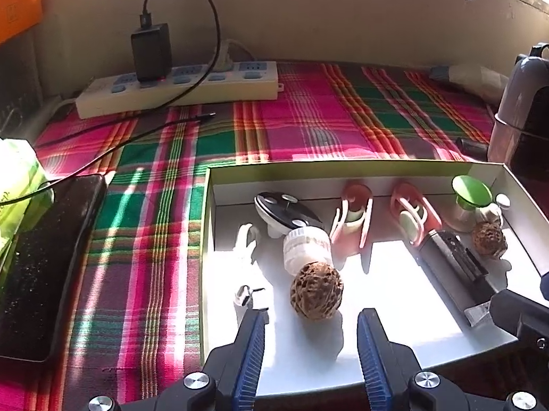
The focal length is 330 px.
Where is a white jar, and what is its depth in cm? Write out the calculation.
Location: (305, 246)
Endpoints: (283, 255), (331, 244)
Size in the image = √((331 - 283)² + (255 - 244)²) = 49 px
True size ≈ 2.8 cm
Distance from the camera = focal length · true size / size in the image = 330 · 2.8 / 49 = 18.9 cm
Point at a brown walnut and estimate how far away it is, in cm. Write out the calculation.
Location: (316, 291)
Endpoints: (304, 317), (330, 265)
Size in the image = √((330 - 304)² + (317 - 265)²) = 58 px
True size ≈ 2.9 cm
Distance from the camera = focal length · true size / size in the image = 330 · 2.9 / 58 = 16.5 cm
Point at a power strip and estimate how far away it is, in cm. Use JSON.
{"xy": [177, 86], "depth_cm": 32.4}
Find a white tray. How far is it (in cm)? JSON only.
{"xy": [364, 166], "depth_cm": 22.6}
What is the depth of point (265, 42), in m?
0.428
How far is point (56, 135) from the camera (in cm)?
29.6
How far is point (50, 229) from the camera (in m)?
0.187
